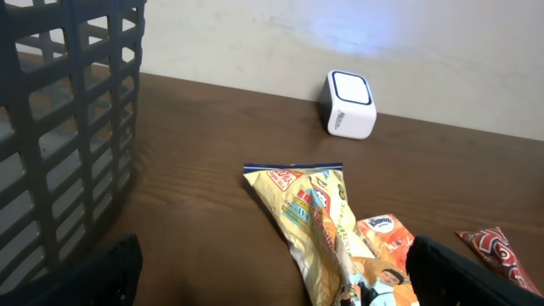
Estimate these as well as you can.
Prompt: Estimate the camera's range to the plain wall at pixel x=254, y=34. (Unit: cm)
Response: About 54.1 cm.

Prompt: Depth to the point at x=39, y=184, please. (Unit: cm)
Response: About 13.5 cm.

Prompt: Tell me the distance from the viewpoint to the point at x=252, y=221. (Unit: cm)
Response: About 31.5 cm.

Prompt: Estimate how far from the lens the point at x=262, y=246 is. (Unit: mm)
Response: About 291 mm.

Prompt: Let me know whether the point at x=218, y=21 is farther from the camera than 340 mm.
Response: Yes.

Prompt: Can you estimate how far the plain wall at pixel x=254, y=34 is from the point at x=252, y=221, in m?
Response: About 0.385 m.

